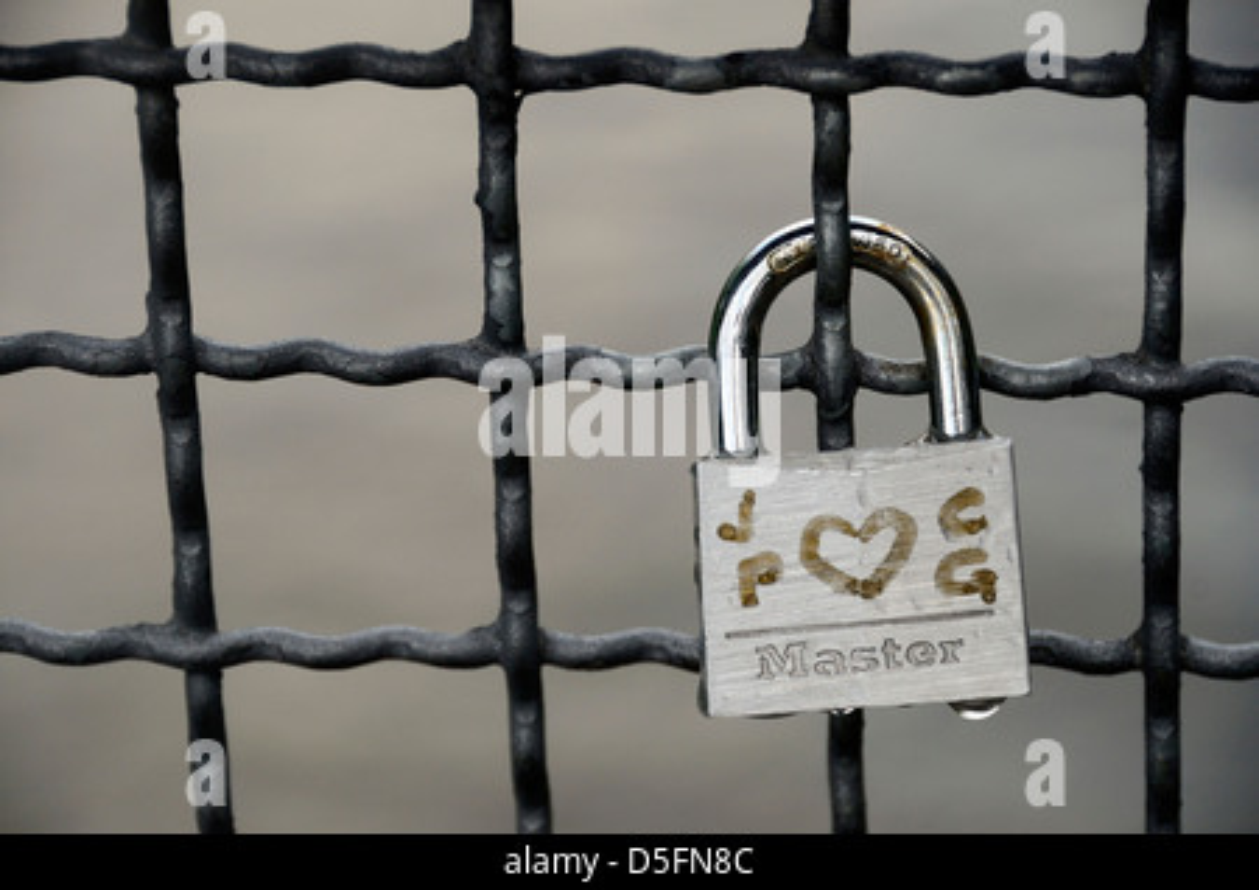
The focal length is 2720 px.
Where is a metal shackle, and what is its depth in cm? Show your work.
Position in the image: (865, 256)
Endpoints: (709, 331), (969, 326)
Size in the image = sqrt((969 - 709)**2 + (331 - 326)**2) = 260 px
Physical size ~ 3.6 cm
Depth = focal length * physical size / size in the image = 2720 * 3.6 / 260 = 37.7 cm
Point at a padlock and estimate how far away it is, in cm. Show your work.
Position in the image: (857, 521)
Endpoints: (812, 225), (874, 706)
Size in the image = sqrt((874 - 812)**2 + (706 - 225)**2) = 485 px
Physical size ~ 6.6 cm
Depth = focal length * physical size / size in the image = 2720 * 6.6 / 485 = 37.0 cm
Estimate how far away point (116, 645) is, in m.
0.429
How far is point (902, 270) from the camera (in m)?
0.384
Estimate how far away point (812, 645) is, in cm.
37.1
